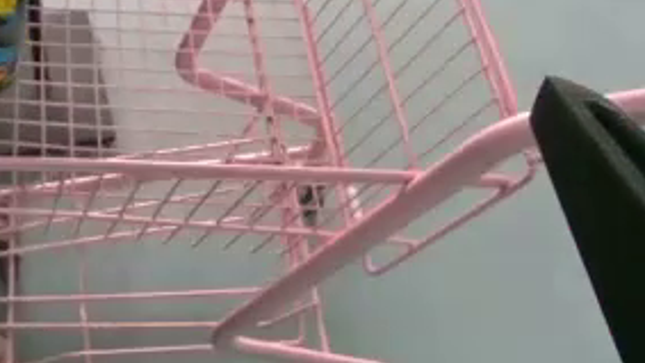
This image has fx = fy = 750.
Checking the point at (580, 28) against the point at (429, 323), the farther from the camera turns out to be the point at (580, 28).
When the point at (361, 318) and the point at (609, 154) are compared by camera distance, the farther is the point at (361, 318).
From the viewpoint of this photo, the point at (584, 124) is 0.12 m away.
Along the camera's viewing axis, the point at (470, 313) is 1.34 m out.
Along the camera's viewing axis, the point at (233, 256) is 1.27 m out.
